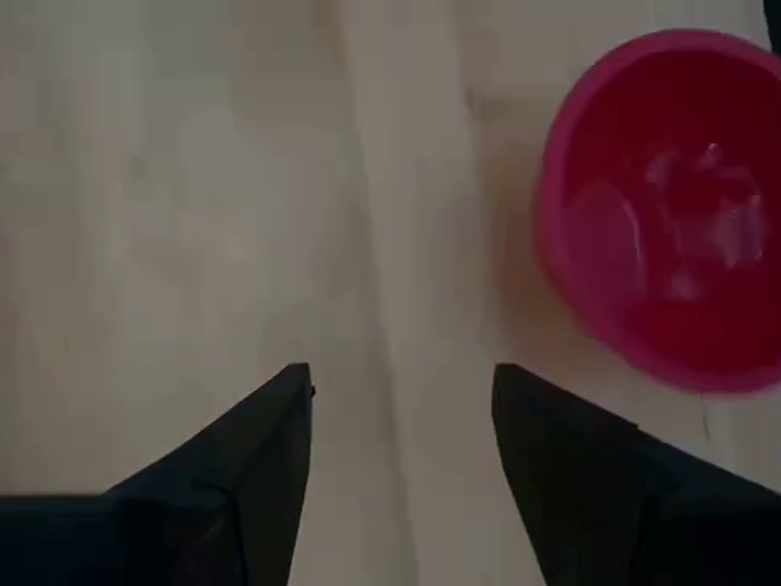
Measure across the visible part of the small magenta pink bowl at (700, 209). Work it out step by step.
Physical span ≈ 12.0 cm
Opposite edges: (675, 385), (735, 38)
Span in the image = sqrt((735 - 675)^2 + (385 - 38)^2) = 352 px
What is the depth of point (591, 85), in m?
0.17
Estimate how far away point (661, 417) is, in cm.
22.1
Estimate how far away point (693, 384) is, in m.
0.17
